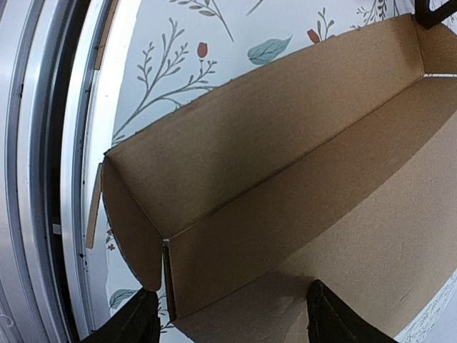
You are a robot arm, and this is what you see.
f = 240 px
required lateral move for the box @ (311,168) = right
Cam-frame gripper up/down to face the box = up
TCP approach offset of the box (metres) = 0.050
